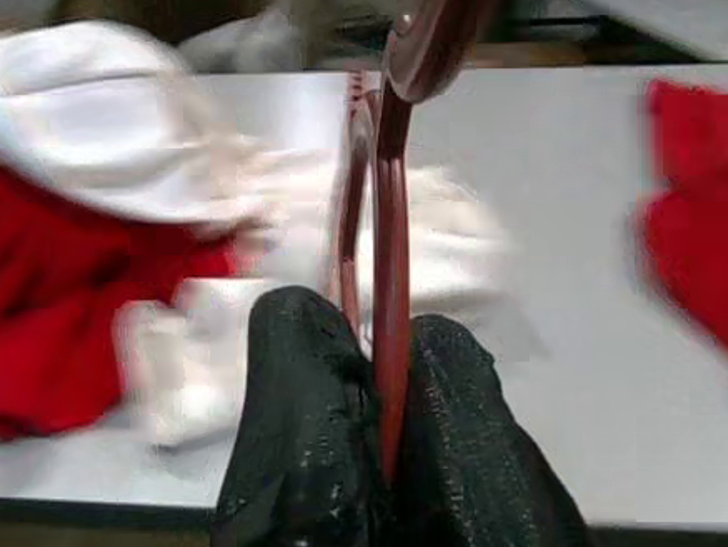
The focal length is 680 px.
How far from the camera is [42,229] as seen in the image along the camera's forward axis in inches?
12.46

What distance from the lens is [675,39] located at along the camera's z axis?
0.978 metres

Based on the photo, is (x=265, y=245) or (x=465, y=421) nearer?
(x=465, y=421)

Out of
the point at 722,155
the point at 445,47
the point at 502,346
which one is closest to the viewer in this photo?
the point at 445,47

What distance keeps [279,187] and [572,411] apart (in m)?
0.237

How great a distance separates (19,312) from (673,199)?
0.415m

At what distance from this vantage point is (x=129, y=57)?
364mm

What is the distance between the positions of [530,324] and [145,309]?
0.203m

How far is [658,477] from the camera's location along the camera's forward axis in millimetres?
283

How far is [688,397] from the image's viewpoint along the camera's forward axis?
325 mm

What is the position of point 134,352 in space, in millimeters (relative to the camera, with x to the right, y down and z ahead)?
(-105, 36, 303)

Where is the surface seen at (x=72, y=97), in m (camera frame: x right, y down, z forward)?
(-0.145, -0.087, 0.328)

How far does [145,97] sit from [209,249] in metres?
0.088

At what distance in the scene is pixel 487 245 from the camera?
359 mm

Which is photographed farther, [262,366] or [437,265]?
[437,265]

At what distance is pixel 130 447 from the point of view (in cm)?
28.6

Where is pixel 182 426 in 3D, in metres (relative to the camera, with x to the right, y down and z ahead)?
(-0.077, 0.065, 0.282)

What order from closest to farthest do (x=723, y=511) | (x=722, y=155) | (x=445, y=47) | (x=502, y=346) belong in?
(x=445, y=47)
(x=723, y=511)
(x=502, y=346)
(x=722, y=155)

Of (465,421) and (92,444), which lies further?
(92,444)

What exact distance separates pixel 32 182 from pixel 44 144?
24 millimetres

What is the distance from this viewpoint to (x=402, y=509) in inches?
2.62

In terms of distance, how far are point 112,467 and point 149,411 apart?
27 mm

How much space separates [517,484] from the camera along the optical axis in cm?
6.3
